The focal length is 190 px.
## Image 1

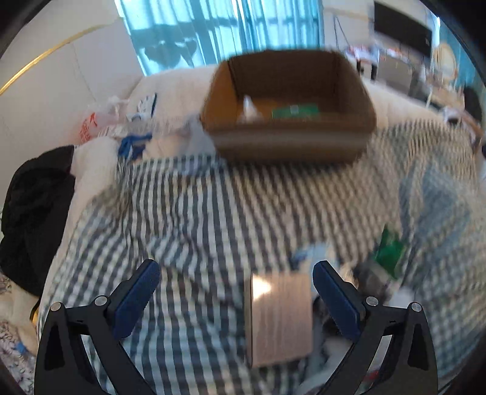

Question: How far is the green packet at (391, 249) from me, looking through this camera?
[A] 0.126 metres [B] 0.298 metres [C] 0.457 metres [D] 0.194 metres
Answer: [D] 0.194 metres

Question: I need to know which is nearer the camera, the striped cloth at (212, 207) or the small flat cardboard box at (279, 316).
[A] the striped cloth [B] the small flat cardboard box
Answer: [B] the small flat cardboard box

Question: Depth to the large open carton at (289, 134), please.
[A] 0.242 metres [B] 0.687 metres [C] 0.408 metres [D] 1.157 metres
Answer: [A] 0.242 metres

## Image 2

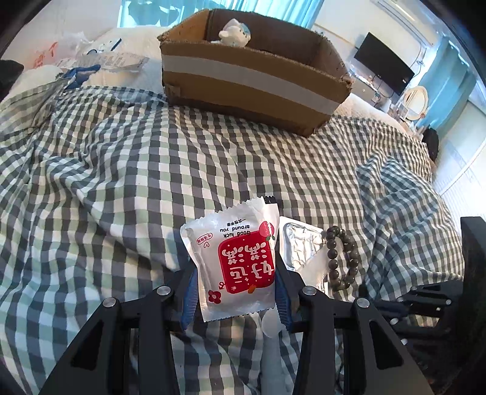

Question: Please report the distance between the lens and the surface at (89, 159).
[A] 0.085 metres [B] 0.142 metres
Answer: [B] 0.142 metres

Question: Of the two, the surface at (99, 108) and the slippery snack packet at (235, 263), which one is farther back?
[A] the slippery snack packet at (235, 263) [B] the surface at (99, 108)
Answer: [B] the surface at (99, 108)

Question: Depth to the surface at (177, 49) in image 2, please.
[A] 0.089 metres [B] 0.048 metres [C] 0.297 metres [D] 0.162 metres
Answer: [D] 0.162 metres

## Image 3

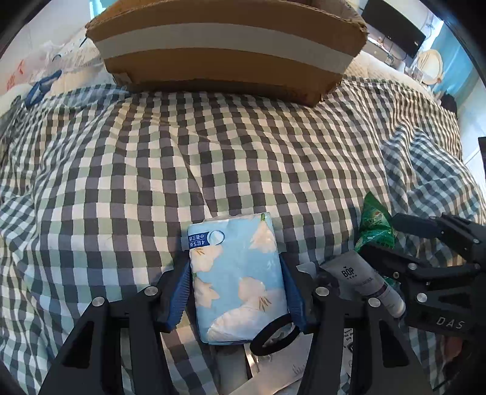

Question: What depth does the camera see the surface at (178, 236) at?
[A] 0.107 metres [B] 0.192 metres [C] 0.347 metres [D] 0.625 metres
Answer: [A] 0.107 metres

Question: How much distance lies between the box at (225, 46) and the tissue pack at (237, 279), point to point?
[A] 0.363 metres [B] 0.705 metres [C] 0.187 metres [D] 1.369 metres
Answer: [C] 0.187 metres

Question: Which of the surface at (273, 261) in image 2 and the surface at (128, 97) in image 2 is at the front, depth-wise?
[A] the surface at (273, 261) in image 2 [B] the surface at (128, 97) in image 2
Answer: [A] the surface at (273, 261) in image 2

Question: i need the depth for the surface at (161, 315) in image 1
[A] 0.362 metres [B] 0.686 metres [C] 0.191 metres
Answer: [C] 0.191 metres

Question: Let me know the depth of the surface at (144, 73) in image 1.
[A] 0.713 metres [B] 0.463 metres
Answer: [A] 0.713 metres

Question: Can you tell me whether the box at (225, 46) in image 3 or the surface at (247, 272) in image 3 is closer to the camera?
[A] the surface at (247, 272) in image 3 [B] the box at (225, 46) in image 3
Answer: [A] the surface at (247, 272) in image 3

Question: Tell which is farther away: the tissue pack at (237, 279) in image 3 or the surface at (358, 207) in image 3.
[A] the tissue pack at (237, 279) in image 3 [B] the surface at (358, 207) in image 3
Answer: [B] the surface at (358, 207) in image 3

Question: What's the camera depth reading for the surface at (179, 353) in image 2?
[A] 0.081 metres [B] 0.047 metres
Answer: [A] 0.081 metres

